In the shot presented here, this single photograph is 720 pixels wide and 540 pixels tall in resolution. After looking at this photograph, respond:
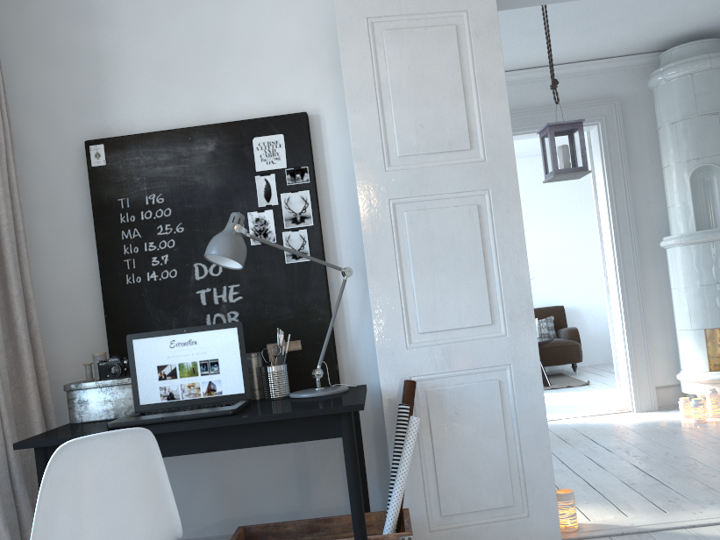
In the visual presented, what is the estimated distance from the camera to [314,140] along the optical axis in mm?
3319

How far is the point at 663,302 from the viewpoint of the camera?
6254mm

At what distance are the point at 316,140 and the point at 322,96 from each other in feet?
0.61

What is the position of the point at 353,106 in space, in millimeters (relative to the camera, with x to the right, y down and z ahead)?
(-25, -653, 3148)

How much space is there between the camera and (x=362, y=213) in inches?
123

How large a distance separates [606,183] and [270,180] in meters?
3.84

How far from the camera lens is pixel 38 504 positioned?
76.0 inches

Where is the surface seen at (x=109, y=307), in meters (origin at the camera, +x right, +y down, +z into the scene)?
(-1.06, 0.16, 3.25)

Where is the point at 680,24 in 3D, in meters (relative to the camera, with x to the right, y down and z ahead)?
(2.28, -1.74, 5.68)

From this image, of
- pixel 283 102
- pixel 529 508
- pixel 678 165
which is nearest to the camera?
pixel 529 508

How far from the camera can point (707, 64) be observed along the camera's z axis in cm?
573

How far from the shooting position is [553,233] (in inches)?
405

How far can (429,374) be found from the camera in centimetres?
312

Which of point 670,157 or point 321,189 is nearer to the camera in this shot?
point 321,189

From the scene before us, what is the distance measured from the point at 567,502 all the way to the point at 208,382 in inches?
63.6

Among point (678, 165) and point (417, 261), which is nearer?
point (417, 261)

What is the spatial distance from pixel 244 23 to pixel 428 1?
78 cm

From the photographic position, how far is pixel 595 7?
5.10m

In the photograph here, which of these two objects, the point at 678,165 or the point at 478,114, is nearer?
the point at 478,114

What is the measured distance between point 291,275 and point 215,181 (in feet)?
1.67

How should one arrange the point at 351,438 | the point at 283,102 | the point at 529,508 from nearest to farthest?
the point at 351,438 → the point at 529,508 → the point at 283,102

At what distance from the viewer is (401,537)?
103 inches

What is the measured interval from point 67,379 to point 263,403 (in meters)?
1.00
